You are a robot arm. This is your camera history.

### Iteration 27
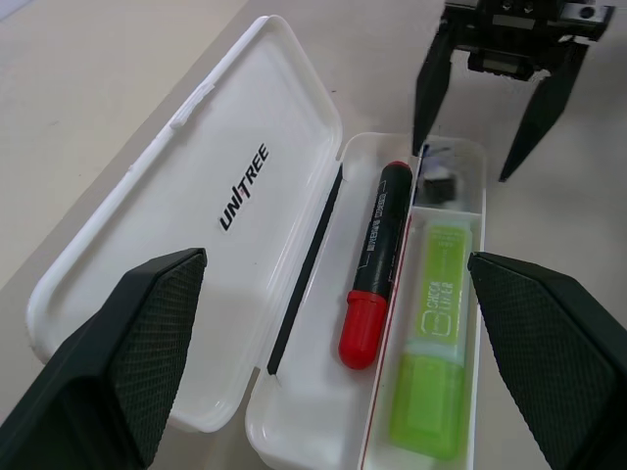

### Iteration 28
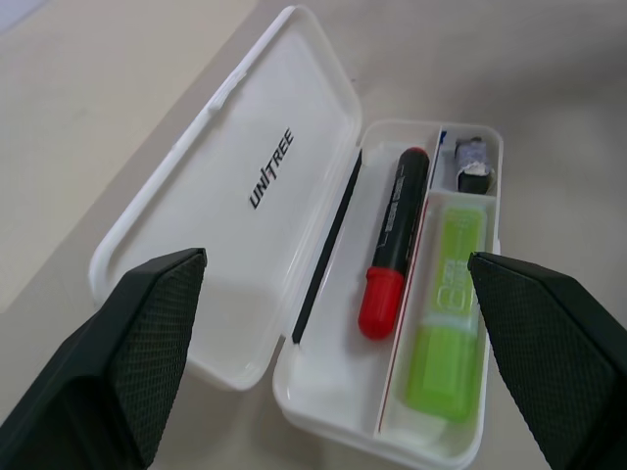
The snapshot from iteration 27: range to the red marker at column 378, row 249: 202 millimeters.
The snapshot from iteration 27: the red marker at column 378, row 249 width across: 18 millimeters.
